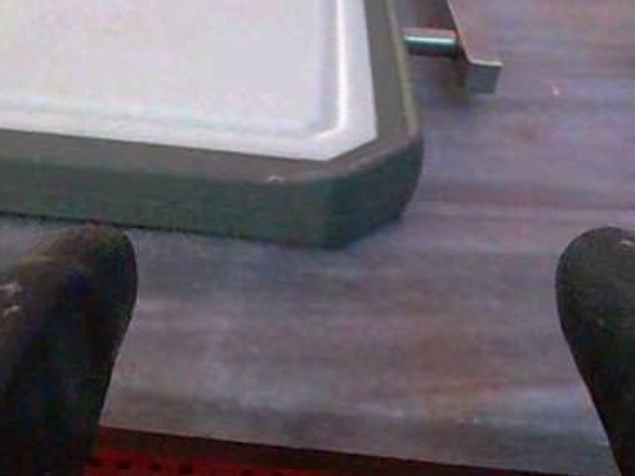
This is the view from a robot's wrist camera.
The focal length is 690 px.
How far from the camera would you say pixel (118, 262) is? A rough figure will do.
Roughly 10 cm.
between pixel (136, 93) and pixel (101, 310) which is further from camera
Pixel (136, 93) is more distant.
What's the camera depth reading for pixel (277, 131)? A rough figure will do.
Roughly 16 cm from the viewpoint.
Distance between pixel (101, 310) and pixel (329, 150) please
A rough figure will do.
Just about 8 cm.
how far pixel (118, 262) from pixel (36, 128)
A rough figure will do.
They're about 7 cm apart.
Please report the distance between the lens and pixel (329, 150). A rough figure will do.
Around 16 cm.
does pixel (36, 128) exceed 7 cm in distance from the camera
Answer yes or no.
Yes
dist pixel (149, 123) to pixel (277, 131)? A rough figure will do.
Close to 3 cm.
